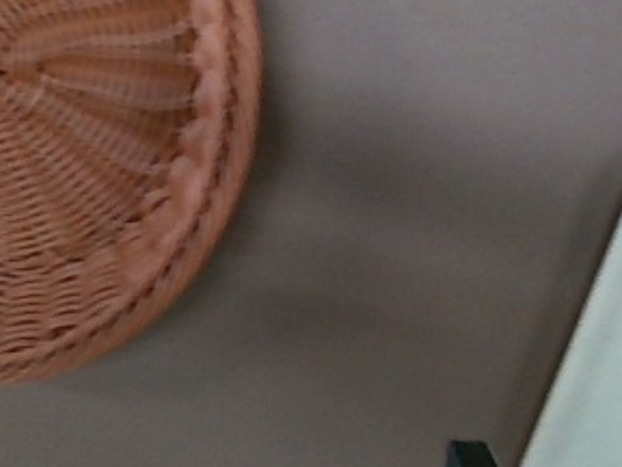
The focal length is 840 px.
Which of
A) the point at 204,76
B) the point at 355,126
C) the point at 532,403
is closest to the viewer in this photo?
the point at 204,76

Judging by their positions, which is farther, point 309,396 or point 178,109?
point 309,396

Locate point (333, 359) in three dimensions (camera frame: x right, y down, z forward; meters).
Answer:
(0.010, 0.061, 0.412)

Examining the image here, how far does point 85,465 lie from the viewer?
44.8 centimetres

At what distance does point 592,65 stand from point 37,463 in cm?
34.4

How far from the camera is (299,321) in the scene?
40.9 centimetres

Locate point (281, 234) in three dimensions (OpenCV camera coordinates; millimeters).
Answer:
(-14, 0, 398)

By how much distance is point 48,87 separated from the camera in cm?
37.7

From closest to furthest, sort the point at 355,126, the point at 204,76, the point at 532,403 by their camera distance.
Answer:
the point at 204,76 < the point at 355,126 < the point at 532,403

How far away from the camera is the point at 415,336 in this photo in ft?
1.32

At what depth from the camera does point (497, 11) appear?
35.8 cm

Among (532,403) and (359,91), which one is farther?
(532,403)

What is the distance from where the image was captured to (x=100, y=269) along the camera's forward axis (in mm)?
384

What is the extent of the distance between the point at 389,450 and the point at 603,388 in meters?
0.10

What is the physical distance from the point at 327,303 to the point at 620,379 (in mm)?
138

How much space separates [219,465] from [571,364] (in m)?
0.18

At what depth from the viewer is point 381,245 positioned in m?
0.39

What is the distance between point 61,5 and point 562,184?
0.779 feet

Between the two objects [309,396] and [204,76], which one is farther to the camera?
[309,396]

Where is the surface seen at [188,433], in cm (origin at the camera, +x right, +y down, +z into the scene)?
(-6.3, 10.2, 43.4)

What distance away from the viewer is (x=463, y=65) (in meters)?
0.37

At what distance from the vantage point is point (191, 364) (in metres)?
0.42

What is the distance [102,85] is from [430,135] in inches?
5.91
